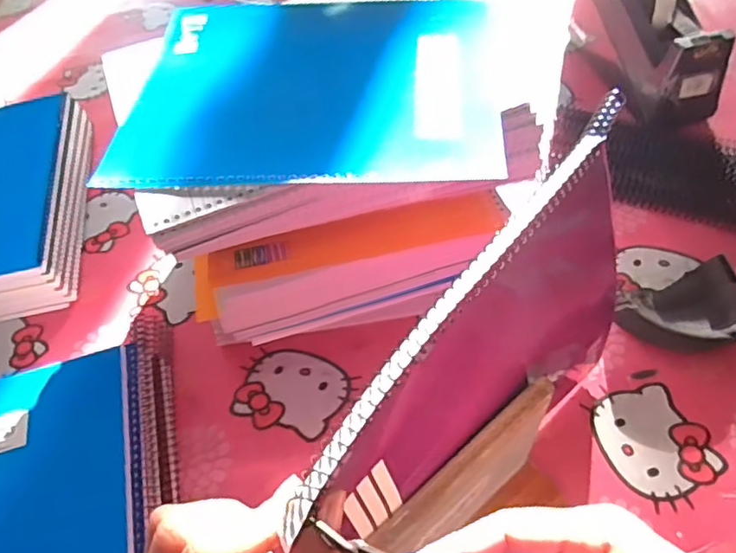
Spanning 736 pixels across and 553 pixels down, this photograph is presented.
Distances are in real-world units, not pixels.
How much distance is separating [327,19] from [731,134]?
417 mm

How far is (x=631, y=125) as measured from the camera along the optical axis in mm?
568

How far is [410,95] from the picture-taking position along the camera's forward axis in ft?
1.237

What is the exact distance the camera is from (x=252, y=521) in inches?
8.09

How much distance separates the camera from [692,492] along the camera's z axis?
0.380m

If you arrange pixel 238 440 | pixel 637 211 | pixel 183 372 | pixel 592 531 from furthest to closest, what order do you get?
pixel 637 211, pixel 183 372, pixel 238 440, pixel 592 531

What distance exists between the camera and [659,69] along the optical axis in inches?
21.67

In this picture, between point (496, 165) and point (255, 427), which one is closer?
point (496, 165)

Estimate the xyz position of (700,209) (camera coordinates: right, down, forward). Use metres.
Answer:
(0.304, -0.061, 0.521)

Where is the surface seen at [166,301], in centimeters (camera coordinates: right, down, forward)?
(-18.2, 2.3, 51.4)

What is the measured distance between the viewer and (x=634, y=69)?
58.1 cm

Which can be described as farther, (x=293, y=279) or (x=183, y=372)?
(x=183, y=372)

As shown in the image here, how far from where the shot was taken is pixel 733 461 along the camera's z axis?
39.2cm

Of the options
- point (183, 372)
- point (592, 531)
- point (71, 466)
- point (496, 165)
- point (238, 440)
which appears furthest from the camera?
point (183, 372)

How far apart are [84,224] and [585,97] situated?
1.775 feet

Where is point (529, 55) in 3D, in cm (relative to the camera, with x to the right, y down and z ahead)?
(19.2, -26.2, 67.9)

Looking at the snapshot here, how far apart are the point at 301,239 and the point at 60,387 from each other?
0.203 m

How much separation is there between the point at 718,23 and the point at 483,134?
0.557 metres

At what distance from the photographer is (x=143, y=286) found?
1.729ft

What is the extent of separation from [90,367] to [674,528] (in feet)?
1.368

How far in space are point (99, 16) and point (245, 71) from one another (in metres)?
0.582

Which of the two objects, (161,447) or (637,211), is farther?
(637,211)

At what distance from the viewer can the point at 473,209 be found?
39.7 cm
